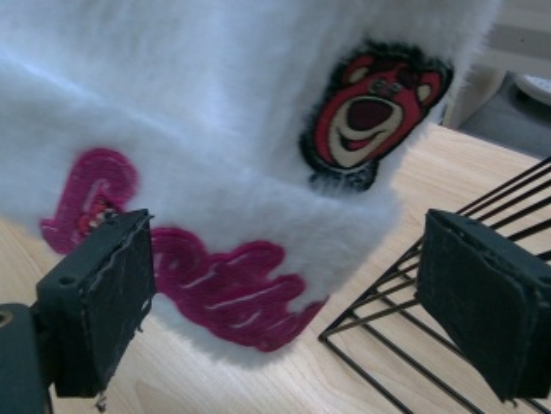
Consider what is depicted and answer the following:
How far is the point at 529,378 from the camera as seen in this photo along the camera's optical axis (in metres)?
0.066

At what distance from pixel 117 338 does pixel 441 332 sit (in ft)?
0.912

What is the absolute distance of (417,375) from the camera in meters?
0.267

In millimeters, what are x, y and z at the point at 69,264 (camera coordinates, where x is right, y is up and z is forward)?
(-37, -10, 65)

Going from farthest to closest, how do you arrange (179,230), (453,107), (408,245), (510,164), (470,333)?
(453,107) > (510,164) > (408,245) > (179,230) > (470,333)

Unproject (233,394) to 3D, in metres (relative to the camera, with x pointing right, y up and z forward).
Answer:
(-0.030, -0.130, 0.258)

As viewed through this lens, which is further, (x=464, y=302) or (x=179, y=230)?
(x=179, y=230)

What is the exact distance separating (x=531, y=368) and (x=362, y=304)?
0.247 m

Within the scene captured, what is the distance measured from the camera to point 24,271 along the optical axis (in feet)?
1.128

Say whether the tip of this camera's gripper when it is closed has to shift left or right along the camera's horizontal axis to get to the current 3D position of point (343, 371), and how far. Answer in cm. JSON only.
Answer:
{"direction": "right", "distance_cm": 4.6}

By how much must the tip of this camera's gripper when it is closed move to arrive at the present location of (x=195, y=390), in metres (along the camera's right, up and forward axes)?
(-0.059, -0.123, 0.148)

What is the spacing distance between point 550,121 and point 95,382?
195.1 centimetres

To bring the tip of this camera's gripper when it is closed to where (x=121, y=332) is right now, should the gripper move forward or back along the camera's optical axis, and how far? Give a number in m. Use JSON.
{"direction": "back", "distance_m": 0.040}

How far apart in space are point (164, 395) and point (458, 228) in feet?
0.811

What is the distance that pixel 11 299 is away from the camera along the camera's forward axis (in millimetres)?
320

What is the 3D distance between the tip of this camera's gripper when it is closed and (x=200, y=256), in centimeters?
3.5

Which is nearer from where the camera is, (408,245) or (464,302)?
(464,302)

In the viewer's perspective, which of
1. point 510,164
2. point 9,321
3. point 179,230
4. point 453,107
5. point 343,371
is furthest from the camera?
point 453,107

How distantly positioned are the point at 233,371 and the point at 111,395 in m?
0.088

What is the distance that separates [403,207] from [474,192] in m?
0.081

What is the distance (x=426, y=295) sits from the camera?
0.308 ft

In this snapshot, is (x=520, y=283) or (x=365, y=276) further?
(x=365, y=276)

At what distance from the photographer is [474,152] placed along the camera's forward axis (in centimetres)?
46.3

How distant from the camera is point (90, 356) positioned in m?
0.061

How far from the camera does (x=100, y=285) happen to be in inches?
2.50

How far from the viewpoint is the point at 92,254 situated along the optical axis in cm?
6.9

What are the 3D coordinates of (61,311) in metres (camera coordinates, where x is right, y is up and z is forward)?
(-0.035, -0.017, 0.059)
